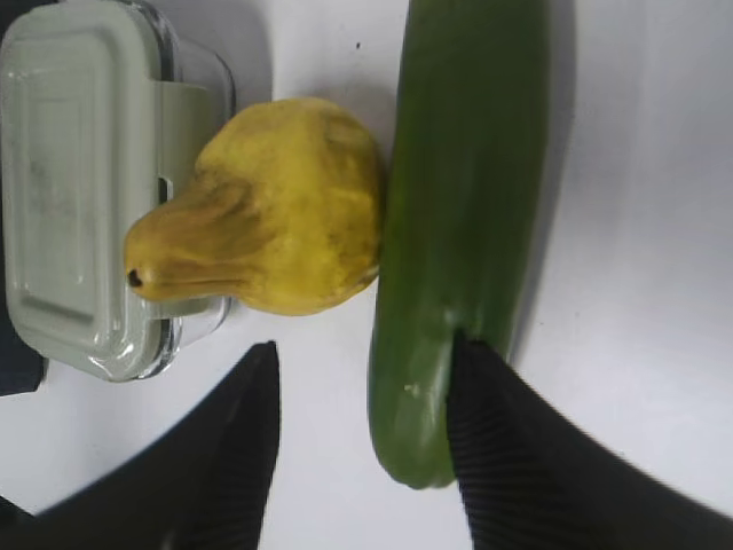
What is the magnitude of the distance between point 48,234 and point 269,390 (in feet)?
0.542

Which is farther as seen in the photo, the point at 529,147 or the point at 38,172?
the point at 38,172

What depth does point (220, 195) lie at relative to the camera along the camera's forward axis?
16.1 centimetres

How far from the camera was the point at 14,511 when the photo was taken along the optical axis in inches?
15.34

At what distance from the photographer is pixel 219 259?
0.158 m

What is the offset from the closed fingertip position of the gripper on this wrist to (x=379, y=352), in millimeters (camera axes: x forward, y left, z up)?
(52, -4, -5)

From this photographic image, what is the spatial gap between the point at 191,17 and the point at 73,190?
3.83 inches

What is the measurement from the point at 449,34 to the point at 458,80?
0.013m

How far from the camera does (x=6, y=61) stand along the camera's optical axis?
0.746 ft

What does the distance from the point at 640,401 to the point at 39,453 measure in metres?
0.360

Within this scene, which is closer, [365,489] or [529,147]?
[529,147]

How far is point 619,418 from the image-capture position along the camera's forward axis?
6.77 inches

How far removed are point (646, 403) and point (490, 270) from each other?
0.064 meters

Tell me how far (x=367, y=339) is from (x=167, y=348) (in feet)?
0.246

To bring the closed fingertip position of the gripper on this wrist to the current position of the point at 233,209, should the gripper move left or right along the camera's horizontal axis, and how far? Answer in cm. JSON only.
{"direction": "left", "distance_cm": 3.7}

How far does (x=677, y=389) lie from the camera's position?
0.163 m

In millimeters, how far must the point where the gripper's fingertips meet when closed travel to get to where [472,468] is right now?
31

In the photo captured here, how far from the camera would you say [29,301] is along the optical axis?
23.5cm

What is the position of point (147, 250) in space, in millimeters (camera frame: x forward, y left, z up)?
(151, 59, 1)

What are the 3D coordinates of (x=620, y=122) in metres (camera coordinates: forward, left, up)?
(0.165, -0.073, 0.038)

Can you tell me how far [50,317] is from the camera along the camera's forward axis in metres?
0.227

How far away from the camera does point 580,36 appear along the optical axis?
0.168m

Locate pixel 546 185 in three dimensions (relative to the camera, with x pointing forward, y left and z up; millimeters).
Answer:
(177, -56, 22)

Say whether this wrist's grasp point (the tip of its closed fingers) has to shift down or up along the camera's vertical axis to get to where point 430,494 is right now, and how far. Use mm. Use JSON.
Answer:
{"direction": "down", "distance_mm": 64}
